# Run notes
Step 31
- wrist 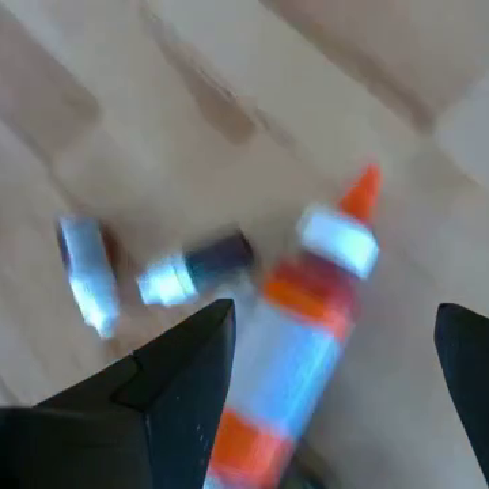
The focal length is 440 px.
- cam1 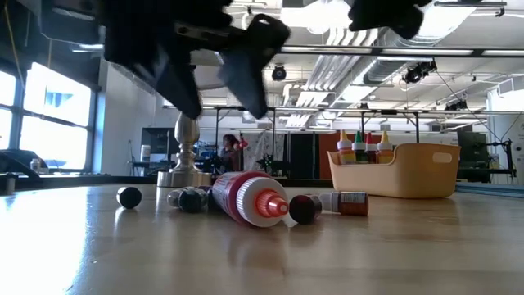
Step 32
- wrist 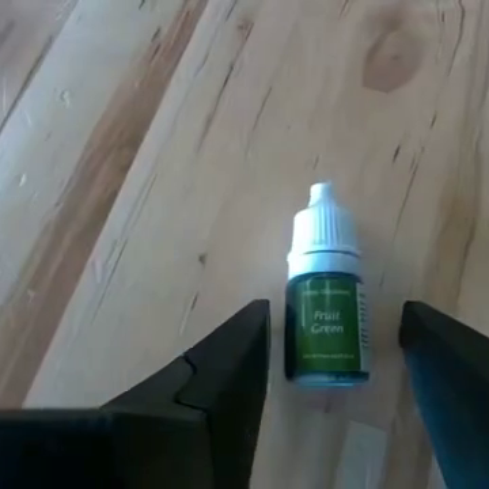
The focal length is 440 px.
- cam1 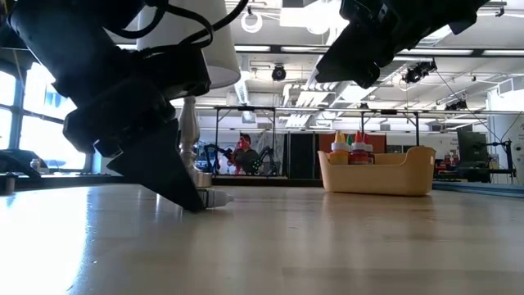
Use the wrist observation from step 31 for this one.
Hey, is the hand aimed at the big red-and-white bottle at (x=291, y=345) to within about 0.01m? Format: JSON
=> {"estimate": false}
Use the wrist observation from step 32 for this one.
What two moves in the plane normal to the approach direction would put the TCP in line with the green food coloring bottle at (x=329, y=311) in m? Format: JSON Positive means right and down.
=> {"right_m": -0.005, "down_m": -0.010}
